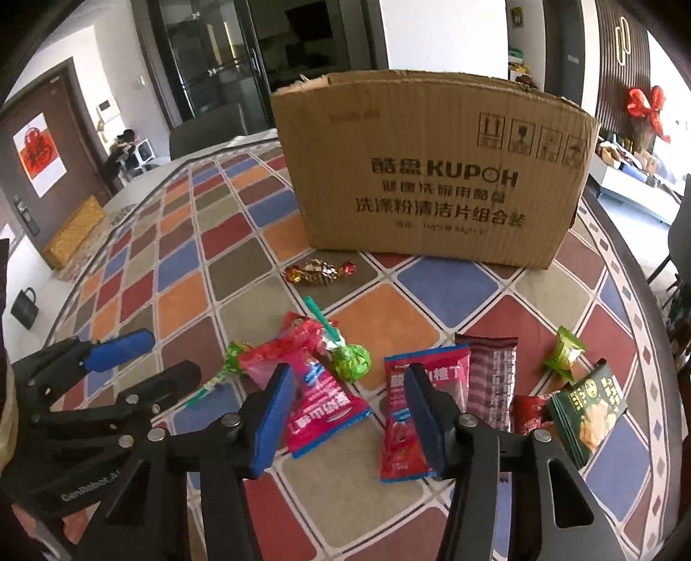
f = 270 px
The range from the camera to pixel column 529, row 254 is 0.188 m.
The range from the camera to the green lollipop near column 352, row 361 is 0.158 m.
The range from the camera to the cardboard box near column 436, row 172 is 0.157 m.
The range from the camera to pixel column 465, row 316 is 0.189 m.
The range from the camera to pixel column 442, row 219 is 0.187 m.
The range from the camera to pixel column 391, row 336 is 0.189 m.
